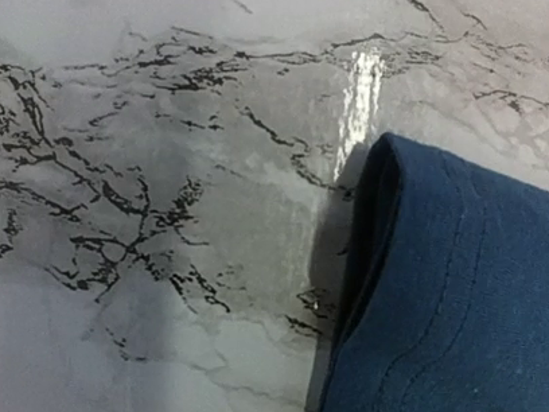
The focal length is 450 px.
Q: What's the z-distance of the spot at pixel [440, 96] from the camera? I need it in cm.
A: 10 centimeters.
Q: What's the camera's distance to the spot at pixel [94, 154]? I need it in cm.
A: Close to 10 centimeters.
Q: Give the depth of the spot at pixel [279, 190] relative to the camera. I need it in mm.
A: Looks like 100 millimeters.
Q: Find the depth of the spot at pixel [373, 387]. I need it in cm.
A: Approximately 10 centimeters.
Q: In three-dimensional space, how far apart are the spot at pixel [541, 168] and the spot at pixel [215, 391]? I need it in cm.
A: 10 centimeters or so.
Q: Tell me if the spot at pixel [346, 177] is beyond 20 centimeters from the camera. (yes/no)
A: No.
